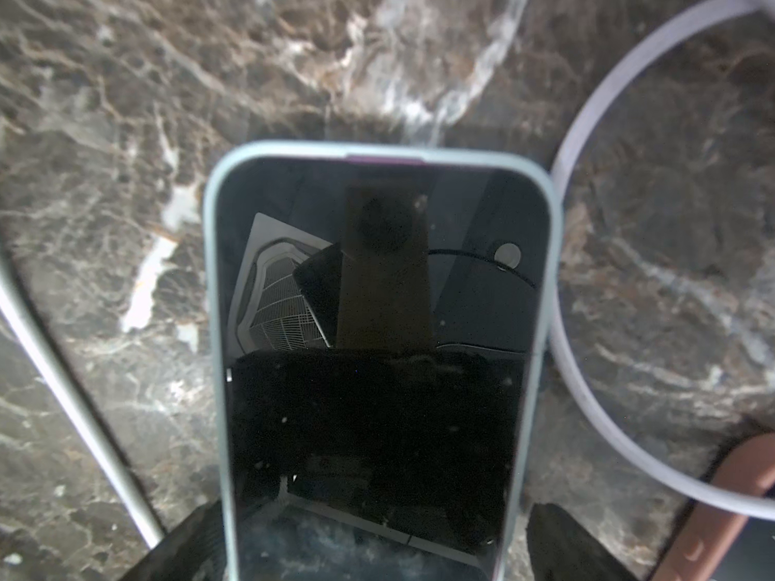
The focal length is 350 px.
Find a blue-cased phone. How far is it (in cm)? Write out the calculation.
Position in the image: (376, 323)
Endpoints: (215, 380), (538, 381)
Apparent span = sqrt((538 - 215)**2 + (381 - 380)**2) = 323 px
Real span ~ 7.5 cm
Distance from the camera = focal length * real span / apparent span = 350 * 7.5 / 323 = 8.1 cm
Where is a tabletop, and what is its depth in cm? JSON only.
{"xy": [43, 268], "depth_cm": 8.8}
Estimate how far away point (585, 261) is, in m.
0.082
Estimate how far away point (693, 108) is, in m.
0.074
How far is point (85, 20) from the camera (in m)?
0.074
